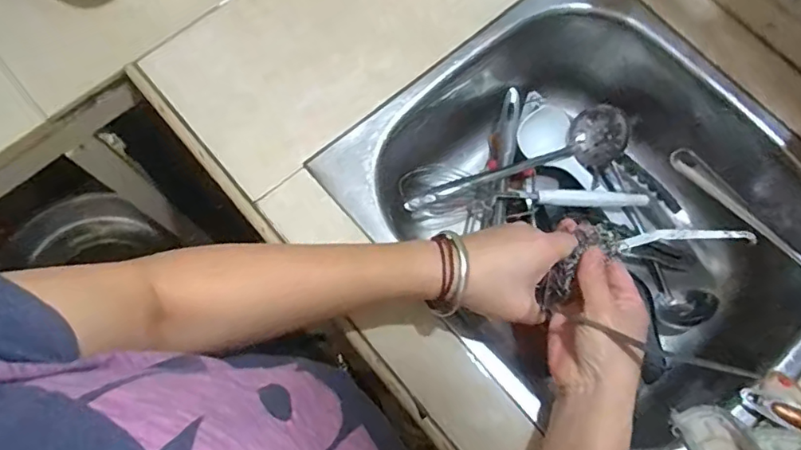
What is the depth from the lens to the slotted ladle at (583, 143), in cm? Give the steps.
Opposite edges: (412, 213), (619, 109)
True span parallel to the image plane ≈ 26.1 cm
Span in pixels = √((619 - 412)² + (213 - 109)²) = 232 px
Focal length ≈ 550 px
Distance from the camera = focal length · true span / span in pixels = 550 · 26.1 / 232 = 61.9 cm
